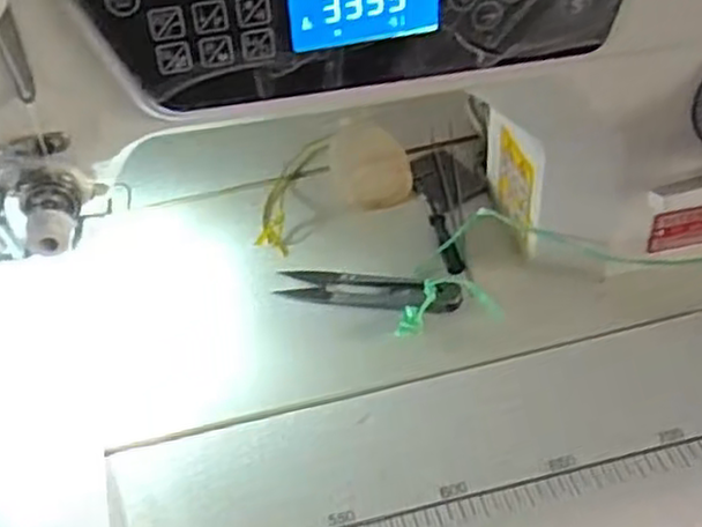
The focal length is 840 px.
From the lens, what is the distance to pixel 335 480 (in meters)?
0.368

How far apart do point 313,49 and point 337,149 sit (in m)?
0.193

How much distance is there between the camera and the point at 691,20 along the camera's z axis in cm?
34.6

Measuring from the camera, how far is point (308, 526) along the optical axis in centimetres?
35.3

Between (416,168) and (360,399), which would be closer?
(360,399)

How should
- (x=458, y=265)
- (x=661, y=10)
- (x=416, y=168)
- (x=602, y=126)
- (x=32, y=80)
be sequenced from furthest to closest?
(x=416, y=168)
(x=458, y=265)
(x=602, y=126)
(x=661, y=10)
(x=32, y=80)

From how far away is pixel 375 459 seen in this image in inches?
14.76

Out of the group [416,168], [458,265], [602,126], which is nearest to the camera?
[602,126]

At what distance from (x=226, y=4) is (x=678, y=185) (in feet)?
0.750

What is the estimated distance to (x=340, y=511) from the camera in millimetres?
357

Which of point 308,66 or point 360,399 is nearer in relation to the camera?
point 308,66

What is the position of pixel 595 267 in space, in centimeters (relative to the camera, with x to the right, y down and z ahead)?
(12.7, 0.2, 43.9)

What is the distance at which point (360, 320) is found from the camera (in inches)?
16.83

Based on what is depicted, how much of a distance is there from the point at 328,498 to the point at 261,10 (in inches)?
7.98

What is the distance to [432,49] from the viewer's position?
0.328m

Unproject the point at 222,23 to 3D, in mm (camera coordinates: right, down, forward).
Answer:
(-47, -87, 304)

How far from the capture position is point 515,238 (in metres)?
0.460

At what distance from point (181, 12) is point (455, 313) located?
210mm

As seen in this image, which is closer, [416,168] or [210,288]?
[210,288]

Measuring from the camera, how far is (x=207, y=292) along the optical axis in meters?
0.443

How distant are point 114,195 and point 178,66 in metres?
0.224

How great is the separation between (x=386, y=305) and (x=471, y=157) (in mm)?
125

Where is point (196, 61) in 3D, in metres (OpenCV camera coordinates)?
(-0.057, -0.075, 0.310)
